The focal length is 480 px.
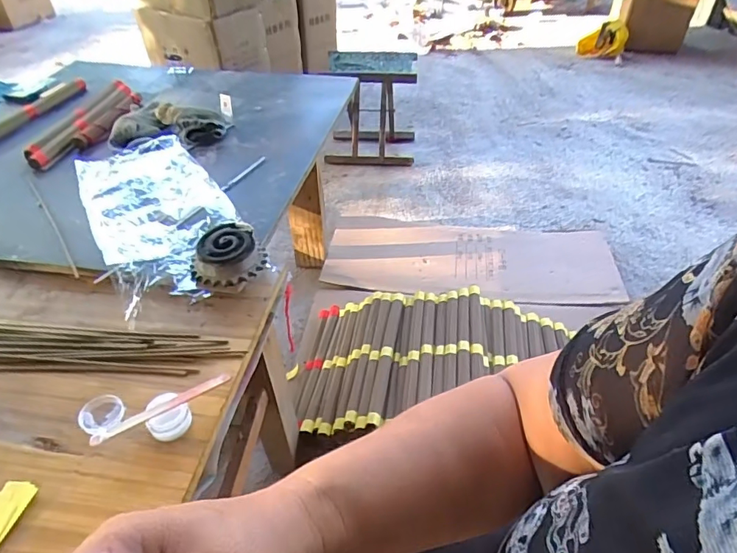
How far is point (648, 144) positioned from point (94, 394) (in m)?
1.843

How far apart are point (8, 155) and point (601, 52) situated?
241.8 cm

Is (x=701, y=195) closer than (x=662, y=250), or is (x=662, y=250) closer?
(x=662, y=250)

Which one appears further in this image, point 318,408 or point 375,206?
point 375,206

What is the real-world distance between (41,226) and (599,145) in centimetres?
165.8

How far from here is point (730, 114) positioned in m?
1.818

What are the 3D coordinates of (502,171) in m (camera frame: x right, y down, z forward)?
(0.433, -0.339, 1.564)

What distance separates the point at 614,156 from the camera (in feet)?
5.344

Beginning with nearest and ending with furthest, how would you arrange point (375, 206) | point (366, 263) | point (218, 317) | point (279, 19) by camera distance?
point (218, 317), point (366, 263), point (375, 206), point (279, 19)

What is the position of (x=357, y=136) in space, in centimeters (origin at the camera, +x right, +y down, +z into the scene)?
(-4.0, -49.0, 170.0)

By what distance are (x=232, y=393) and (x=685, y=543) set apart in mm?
400

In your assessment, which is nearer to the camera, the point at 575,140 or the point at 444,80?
the point at 575,140

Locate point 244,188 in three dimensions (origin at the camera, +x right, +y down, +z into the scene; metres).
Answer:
(-0.182, -0.130, 0.713)

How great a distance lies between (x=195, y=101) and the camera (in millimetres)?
1035

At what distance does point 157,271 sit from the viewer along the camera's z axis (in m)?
0.563

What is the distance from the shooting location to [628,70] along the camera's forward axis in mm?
2170

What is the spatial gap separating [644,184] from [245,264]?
1397mm

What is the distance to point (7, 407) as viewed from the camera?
1.520 feet

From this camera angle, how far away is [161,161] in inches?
28.86

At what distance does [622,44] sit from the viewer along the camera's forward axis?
227.7 cm

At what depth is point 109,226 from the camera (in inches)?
24.15

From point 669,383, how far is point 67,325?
1.847 ft

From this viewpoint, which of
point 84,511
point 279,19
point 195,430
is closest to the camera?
point 84,511
